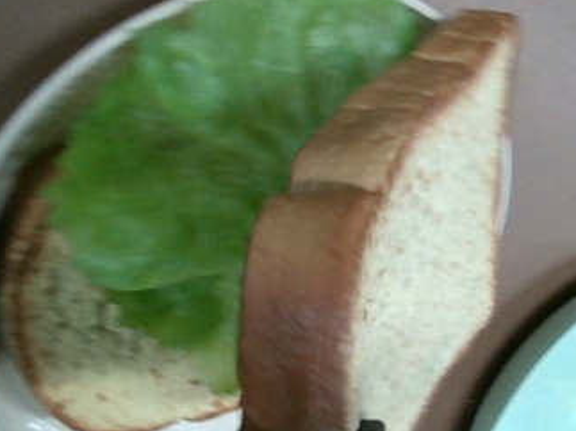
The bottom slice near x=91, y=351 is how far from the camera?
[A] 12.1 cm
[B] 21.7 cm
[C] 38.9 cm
[B]

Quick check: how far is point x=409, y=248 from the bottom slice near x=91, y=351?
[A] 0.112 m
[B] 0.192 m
[A]

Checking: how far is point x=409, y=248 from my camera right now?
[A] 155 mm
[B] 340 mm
[A]

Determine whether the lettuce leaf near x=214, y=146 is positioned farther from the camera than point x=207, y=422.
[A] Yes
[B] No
[B]

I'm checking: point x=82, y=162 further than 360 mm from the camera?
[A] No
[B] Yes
[A]

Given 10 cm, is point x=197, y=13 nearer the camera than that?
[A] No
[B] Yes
[A]

